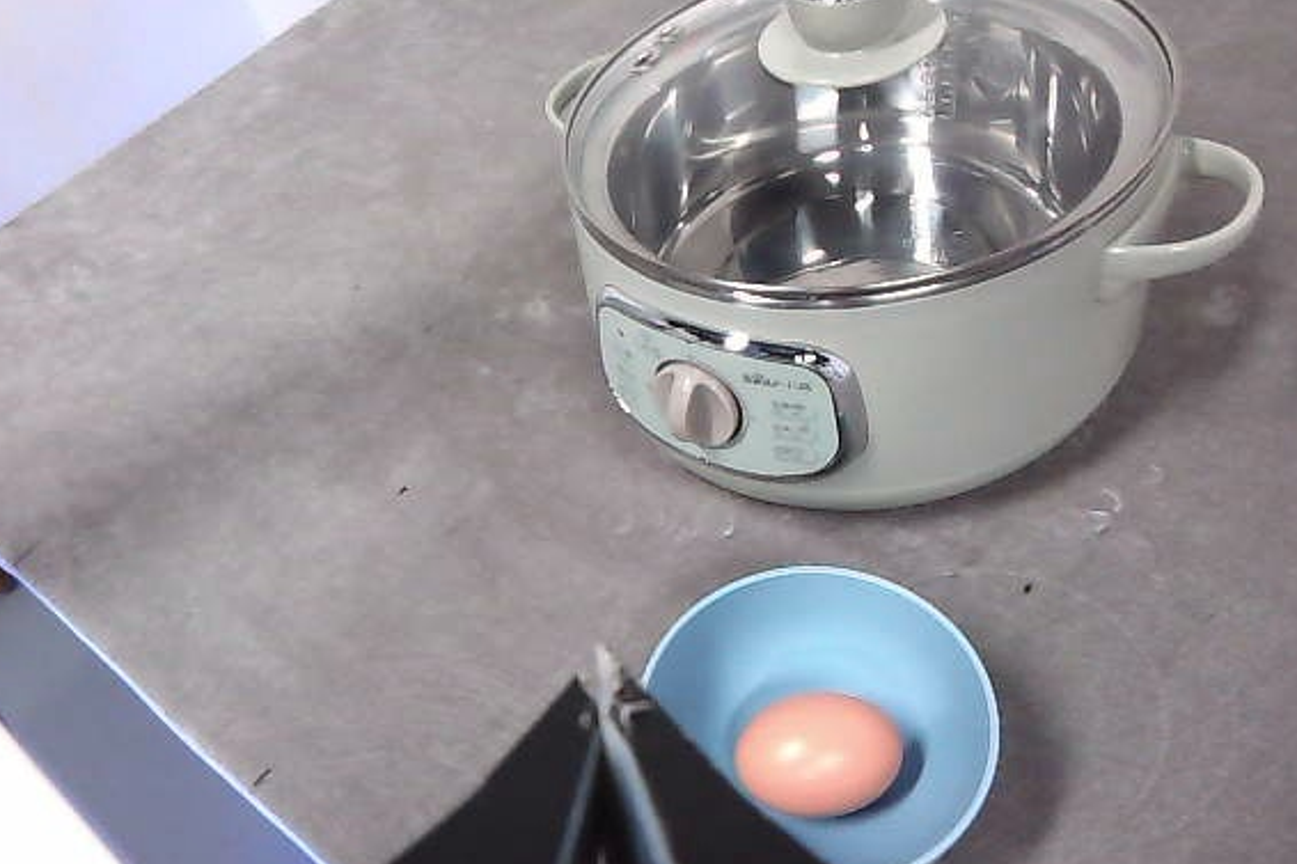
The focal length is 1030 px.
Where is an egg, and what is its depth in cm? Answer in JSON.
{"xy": [816, 752], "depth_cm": 36.1}
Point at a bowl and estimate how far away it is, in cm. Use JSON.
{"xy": [931, 645], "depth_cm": 37.0}
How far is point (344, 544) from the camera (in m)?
0.52
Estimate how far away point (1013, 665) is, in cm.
40.4
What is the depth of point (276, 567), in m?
0.52
